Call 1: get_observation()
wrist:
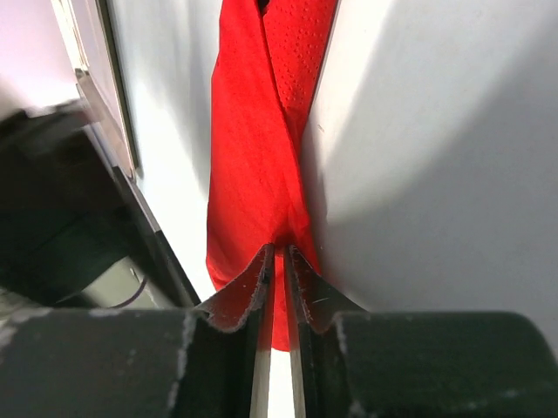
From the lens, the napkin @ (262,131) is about 0.124 meters away.
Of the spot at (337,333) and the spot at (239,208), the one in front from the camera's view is the spot at (337,333).
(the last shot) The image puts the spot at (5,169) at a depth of 0.126 meters.
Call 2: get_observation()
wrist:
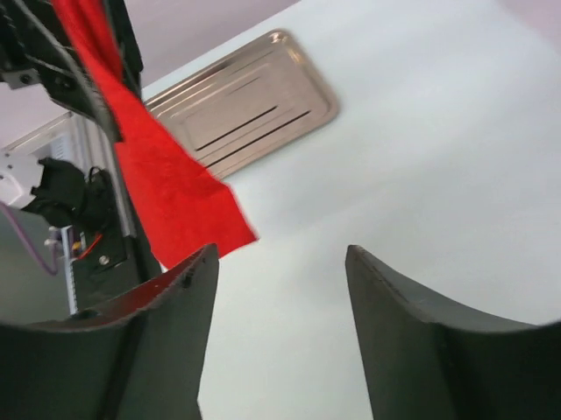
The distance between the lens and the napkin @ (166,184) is 0.181 meters.
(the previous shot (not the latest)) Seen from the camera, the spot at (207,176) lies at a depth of 0.218 meters.
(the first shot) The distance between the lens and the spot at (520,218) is 0.069 meters.
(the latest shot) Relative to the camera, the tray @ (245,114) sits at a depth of 0.623 meters.
